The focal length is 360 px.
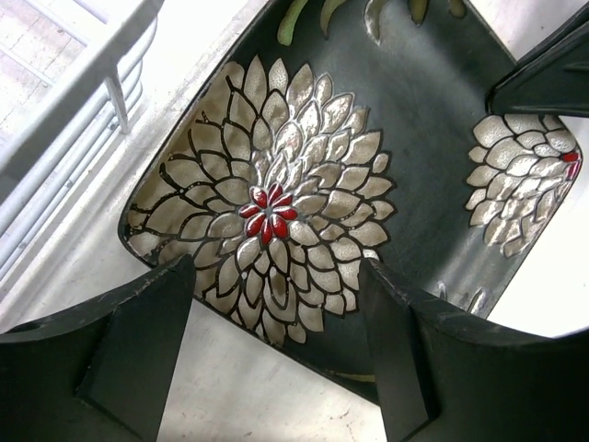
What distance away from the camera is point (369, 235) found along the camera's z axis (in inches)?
7.61

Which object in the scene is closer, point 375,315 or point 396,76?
point 375,315

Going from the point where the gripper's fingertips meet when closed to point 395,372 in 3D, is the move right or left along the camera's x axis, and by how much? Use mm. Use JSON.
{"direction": "right", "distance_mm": 35}

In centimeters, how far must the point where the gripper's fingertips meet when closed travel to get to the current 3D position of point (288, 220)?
3.6

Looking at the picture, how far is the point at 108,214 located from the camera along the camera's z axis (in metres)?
0.168

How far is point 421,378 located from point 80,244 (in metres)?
0.154

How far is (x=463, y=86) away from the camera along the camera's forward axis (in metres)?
0.197

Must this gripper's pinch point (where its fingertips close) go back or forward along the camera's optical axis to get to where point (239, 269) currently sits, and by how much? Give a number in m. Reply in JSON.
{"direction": "forward", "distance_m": 0.029}

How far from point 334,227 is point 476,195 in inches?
3.71

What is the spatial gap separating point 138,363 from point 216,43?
149 mm

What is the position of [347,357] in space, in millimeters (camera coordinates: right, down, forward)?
(33, 74, 200)

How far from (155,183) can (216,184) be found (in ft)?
0.089

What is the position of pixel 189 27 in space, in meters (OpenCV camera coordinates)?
(-0.047, -0.095, 0.172)

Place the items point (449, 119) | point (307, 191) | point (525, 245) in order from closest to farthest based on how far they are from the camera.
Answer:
point (307, 191) → point (449, 119) → point (525, 245)

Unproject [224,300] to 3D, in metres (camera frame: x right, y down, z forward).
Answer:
(-0.031, 0.038, 0.180)

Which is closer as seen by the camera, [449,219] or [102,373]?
[102,373]

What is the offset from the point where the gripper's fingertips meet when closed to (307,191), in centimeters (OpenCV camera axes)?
(1.5, -3.3, 3.0)

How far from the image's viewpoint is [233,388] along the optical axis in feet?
0.625

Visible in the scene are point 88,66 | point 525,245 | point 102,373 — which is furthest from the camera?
point 525,245

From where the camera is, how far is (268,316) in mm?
186

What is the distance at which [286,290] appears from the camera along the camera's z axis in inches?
7.34

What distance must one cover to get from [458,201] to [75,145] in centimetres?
20.4

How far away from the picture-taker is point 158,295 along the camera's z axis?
0.113 metres

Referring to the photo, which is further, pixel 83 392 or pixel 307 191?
pixel 307 191

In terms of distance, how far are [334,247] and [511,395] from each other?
13.7 cm

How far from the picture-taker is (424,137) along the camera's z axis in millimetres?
198

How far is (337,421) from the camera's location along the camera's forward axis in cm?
21.0
